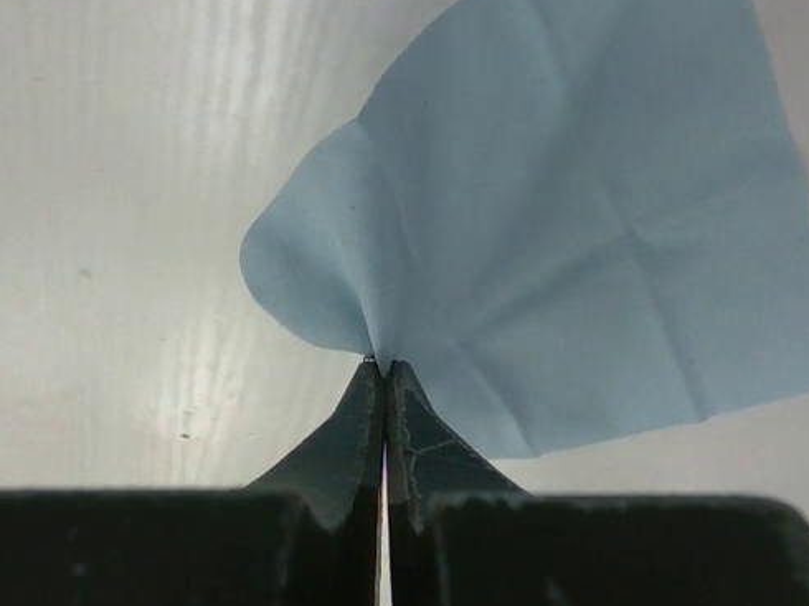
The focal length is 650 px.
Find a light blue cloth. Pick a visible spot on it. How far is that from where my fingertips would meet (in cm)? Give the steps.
Where the fingertips would meet: at (386, 374), depth ≈ 14.9 cm
Light blue cloth: at (557, 217), depth ≈ 16.0 cm
Ahead = object depth - fingertip depth = 16.0 - 14.9 = 1.1 cm
Right of the fingertips ≈ 4.2 cm
Down from the fingertips ≈ -3.8 cm
Distance = √(ahead² + right² + down²) = √(1.1² + 4.2² + (-3.8)²) = 5.8 cm
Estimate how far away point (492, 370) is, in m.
0.19
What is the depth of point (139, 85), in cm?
16.1
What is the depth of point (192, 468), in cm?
24.0
